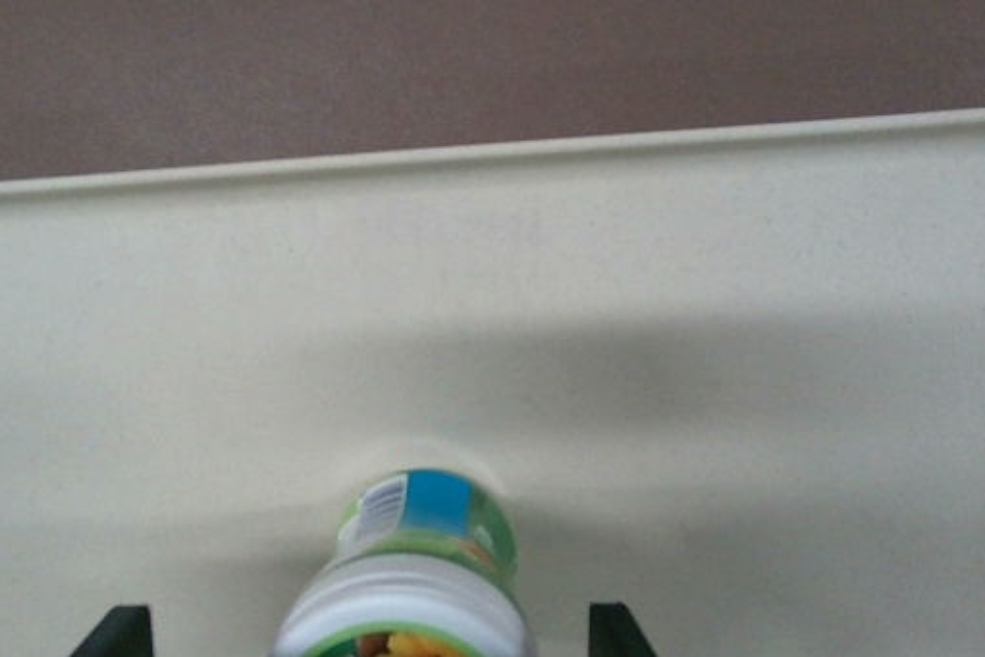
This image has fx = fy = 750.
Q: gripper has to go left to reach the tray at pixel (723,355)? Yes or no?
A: No.
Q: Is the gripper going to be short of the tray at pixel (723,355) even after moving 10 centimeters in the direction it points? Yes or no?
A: No.
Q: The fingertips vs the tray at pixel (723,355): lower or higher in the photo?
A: Lower.
